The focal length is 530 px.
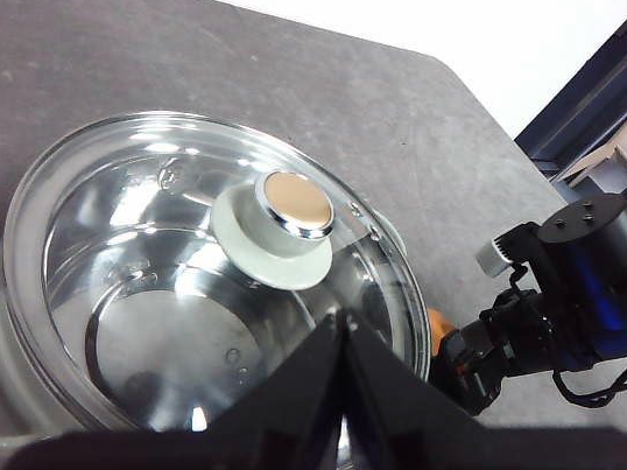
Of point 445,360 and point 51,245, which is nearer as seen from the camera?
point 51,245

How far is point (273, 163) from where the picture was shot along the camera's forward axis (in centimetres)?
38.1

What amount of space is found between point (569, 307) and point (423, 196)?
1.218ft

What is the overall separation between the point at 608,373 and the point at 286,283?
58.8 centimetres

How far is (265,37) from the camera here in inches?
31.30

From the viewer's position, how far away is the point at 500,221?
2.608 feet

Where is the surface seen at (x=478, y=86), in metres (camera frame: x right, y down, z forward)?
(0.398, -0.358, 1.253)

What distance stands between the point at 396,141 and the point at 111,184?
0.546 metres

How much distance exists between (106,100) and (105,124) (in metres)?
0.242

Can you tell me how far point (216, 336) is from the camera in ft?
1.247

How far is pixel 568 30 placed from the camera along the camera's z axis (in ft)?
3.999

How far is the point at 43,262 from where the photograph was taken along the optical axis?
25.4cm

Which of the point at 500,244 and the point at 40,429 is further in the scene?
the point at 500,244

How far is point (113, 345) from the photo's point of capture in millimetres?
342

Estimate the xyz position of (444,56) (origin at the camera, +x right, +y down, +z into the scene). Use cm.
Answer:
(28.3, -38.5, 112.0)

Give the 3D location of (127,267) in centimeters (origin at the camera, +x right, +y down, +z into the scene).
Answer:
(-12.0, 2.1, 35.3)

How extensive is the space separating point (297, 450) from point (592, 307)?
1.139 ft

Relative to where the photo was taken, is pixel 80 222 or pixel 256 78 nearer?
pixel 80 222

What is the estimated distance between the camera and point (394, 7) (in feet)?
3.112

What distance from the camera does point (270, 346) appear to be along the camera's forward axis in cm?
38.8

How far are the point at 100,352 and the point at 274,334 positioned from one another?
0.114 m

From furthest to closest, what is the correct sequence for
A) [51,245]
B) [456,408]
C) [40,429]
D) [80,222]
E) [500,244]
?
[500,244]
[80,222]
[51,245]
[40,429]
[456,408]

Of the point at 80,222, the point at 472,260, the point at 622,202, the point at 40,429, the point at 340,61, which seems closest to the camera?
the point at 40,429
